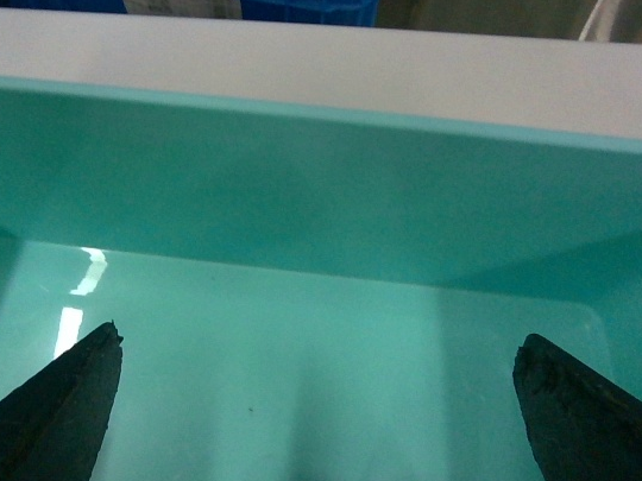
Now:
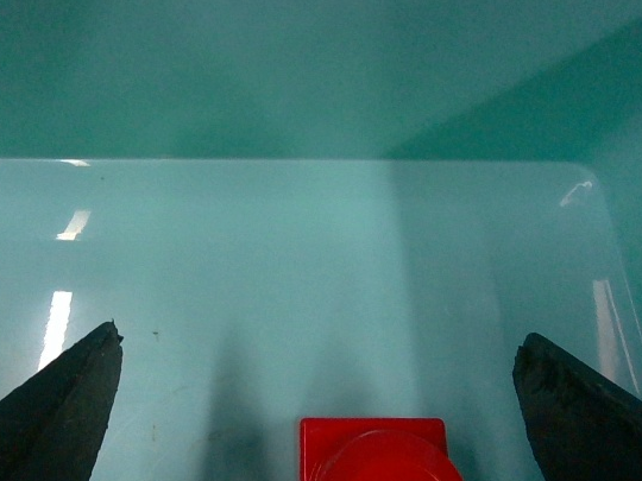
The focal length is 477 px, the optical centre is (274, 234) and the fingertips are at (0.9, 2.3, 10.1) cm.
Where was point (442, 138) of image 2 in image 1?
[483, 279]
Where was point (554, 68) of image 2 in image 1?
[572, 250]
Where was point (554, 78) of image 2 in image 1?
[572, 256]
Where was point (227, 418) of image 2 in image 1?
out of view
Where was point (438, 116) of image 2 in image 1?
[479, 266]
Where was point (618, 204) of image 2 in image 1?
[614, 337]
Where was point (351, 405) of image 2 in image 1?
out of view
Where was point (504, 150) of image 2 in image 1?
[532, 291]
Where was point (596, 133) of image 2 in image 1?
[601, 287]
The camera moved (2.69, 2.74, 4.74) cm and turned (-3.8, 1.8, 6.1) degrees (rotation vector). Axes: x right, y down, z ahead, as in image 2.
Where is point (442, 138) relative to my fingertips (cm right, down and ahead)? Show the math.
Match in image 1: (483, 279)
Lens distortion: small
Without the rotation = (483, 279) rotated by (3.8, -1.8, -6.1) degrees = (467, 226)
Parallax in y = 226 - 138 = 88 px
Pixels from centre = 226 - 234 = -8 px
Depth = (focal length × move down - pixels from centre × move ahead) / parallax = (477 × 2.74 - (-8) × 4.74) / 88 = (1306.98 - (-37.92)) / 88 = 1344.9 / 88 = 15.3 cm
Right of the camera = (x - centre x) × depth / focal length = (442 - 274) × 15.3 / 477 = 5.4 cm
Down from the camera = (y - centre y) × depth / focal length = (138 - 234) × 15.3 / 477 = -3.1 cm
From the fingertips = (right, down, depth) - fingertips = (5.4, -3.1, 15.3) - (0.9, 2.3, 10.1) = (4.5, -5.4, 5.2) cm
Between the fingers? no
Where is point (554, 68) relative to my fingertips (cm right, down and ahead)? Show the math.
Match in image 1: (572, 250)
Lens distortion: small
Without the rotation = (572, 250) rotated by (3.8, -1.8, -6.1) degrees = (551, 188)
Parallax in y = 188 - 68 = 120 px
Pixels from centre = 188 - 234 = -46 px
Depth = (focal length × move down - pixels from centre × move ahead) / parallax = (477 × 2.74 - (-46) × 4.74) / 120 = (1306.98 - (-218.04)) / 120 = 1525.02 / 120 = 12.7 cm
Right of the camera = (x - centre x) × depth / focal length = (554 - 274) × 12.7 / 477 = 7.5 cm
Down from the camera = (y - centre y) × depth / focal length = (68 - 234) × 12.7 / 477 = -4.4 cm
From the fingertips = (right, down, depth) - fingertips = (7.5, -4.4, 12.7) - (0.9, 2.3, 10.1) = (6.6, -6.7, 2.6) cm
Between the fingers? no
